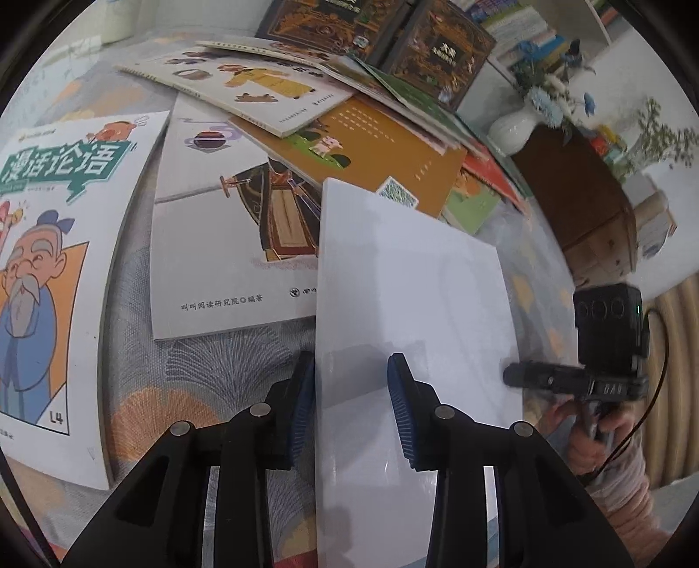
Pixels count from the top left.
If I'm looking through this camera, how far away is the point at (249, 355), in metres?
Somewhere near 0.107 m.

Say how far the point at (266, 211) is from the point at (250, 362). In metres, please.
Looks like 0.080 m.

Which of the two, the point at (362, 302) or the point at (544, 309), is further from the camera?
The point at (544, 309) is further.

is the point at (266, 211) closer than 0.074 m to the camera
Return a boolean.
false

